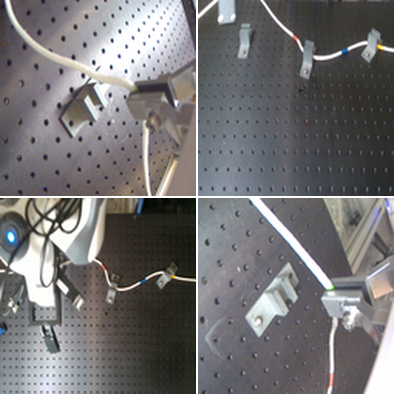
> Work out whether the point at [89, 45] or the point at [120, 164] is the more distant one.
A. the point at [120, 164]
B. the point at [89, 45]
A
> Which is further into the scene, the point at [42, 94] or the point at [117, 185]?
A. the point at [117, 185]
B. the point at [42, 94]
A
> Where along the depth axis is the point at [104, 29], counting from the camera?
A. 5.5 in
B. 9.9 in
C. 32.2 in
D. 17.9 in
B
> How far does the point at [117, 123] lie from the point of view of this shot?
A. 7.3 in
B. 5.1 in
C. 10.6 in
C
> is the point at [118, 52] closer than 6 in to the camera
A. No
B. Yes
A
